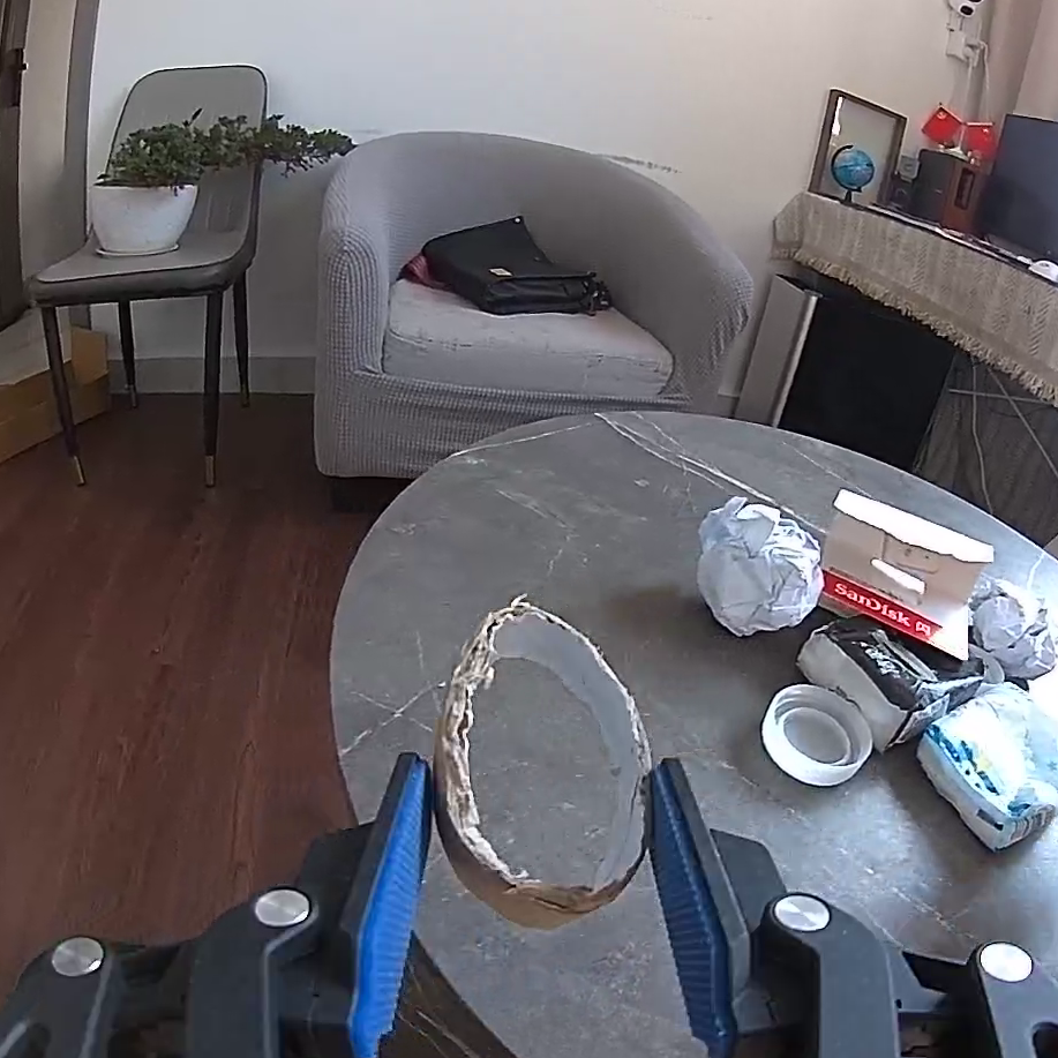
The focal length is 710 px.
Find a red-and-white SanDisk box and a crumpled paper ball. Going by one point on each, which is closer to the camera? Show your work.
Red-and-white SanDisk box: pixel (895, 570), depth ~ 29.9 cm
Crumpled paper ball: pixel (758, 567), depth ~ 26.0 cm
Comparison: 26.0 < 29.9
Answer: crumpled paper ball
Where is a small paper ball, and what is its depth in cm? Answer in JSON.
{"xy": [1014, 627], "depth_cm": 27.5}
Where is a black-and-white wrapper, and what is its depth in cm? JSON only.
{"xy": [871, 667], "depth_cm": 23.8}
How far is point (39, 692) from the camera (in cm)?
80.0
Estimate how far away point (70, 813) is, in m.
0.68
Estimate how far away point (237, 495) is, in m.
1.25
